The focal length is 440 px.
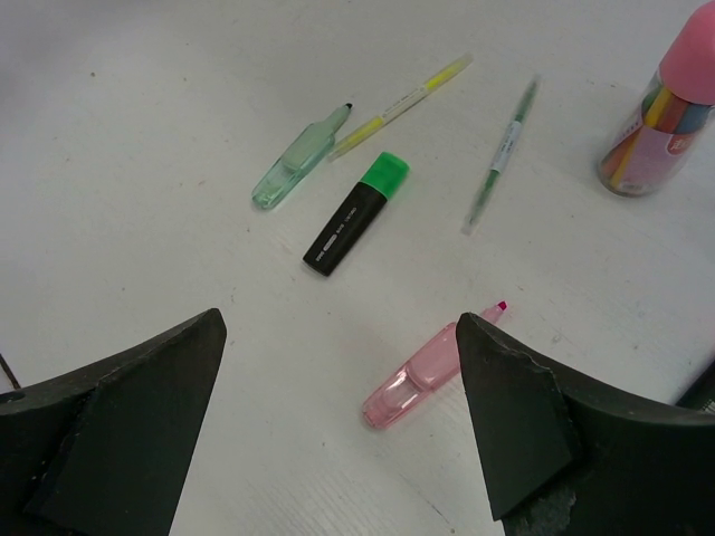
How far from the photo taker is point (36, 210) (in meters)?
0.383

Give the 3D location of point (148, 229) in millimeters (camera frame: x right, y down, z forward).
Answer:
(-173, -37, 359)

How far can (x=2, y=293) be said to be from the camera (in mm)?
355

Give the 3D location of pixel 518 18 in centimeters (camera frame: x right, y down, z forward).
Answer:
(14.4, -22.9, 38.7)

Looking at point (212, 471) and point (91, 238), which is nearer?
point (212, 471)

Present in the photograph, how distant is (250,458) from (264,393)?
0.041 m

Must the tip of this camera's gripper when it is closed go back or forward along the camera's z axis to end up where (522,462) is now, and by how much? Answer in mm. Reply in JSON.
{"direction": "back", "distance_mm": 56}

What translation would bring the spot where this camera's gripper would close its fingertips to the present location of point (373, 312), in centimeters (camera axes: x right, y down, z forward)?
(1.7, 0.9, 15.6)

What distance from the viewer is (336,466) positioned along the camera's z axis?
27.1 cm

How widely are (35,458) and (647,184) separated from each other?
0.343 m

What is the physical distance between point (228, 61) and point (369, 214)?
0.232m

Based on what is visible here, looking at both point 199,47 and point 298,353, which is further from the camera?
point 199,47

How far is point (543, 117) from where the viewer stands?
345mm

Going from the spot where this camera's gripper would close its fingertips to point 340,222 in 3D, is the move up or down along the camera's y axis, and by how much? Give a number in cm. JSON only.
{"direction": "up", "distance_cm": 5.5}

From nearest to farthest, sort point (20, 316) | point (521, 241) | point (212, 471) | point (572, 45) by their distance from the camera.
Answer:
point (212, 471) < point (521, 241) < point (20, 316) < point (572, 45)

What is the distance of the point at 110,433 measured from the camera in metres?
0.083

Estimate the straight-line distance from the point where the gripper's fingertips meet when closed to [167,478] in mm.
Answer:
68

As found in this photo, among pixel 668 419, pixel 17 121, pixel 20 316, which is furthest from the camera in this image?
pixel 17 121

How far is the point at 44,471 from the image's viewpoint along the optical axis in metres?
0.065

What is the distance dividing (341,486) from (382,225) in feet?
0.592

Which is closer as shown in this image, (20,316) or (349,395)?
(349,395)

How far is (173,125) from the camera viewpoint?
0.398 meters

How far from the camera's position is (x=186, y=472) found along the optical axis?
12.1 centimetres

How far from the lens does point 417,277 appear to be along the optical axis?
310 millimetres

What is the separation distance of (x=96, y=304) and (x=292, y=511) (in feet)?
0.712

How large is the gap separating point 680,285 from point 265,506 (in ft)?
0.986

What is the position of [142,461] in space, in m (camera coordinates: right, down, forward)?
(-0.047, 0.041, 0.095)
